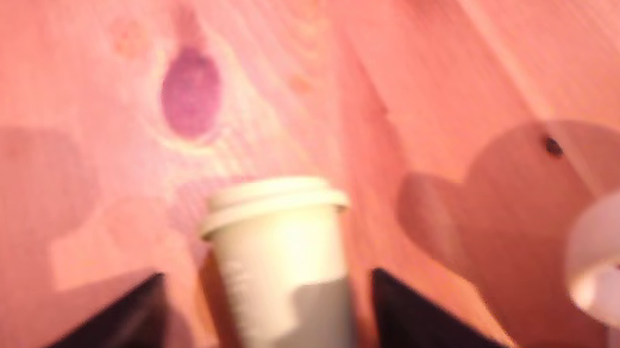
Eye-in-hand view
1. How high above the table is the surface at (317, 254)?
2.9 centimeters
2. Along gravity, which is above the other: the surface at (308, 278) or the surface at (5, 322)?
the surface at (308, 278)
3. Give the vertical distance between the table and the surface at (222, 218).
3.0 centimeters
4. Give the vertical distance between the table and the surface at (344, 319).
2.2 centimeters
